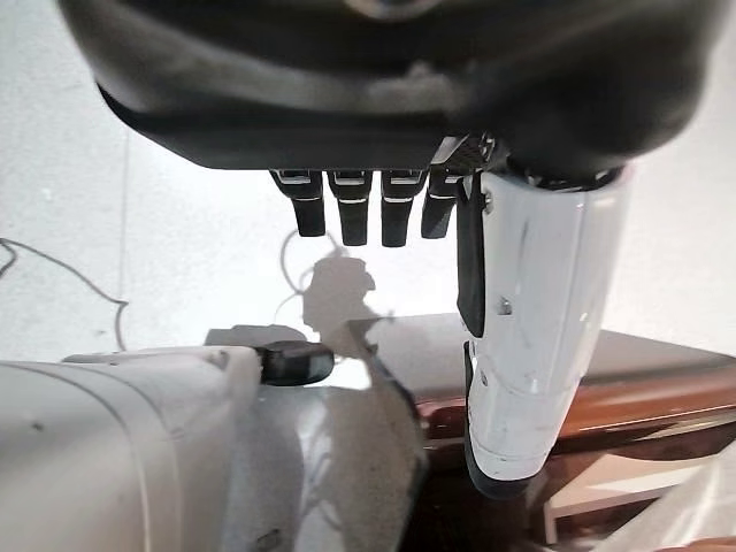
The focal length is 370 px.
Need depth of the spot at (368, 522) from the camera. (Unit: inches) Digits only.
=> 21.0
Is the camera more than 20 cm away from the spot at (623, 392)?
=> yes
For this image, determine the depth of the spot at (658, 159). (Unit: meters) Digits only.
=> 0.716
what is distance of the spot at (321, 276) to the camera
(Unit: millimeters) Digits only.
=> 581
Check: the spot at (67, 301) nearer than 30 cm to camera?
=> no
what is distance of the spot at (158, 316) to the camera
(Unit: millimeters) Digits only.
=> 537
